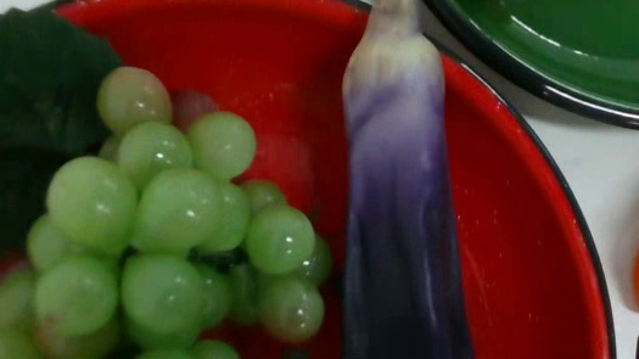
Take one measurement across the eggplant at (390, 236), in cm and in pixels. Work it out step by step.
Real span ≈ 3.3 cm
Opposite edges: (347, 241), (456, 229)
Apparent span = √((456 − 347)² + (241 − 229)²) = 110 px
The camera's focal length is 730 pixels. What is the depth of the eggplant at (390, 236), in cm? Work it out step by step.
Distance from the camera = focal length × real span / apparent span = 730 × 3.3 / 110 = 21.9 cm
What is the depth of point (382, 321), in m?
0.22
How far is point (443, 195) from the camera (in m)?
0.22
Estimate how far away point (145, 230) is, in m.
0.18
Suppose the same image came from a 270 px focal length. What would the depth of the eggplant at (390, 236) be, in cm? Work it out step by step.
Distance from the camera = focal length × real span / apparent span = 270 × 3.3 / 110 = 8.1 cm
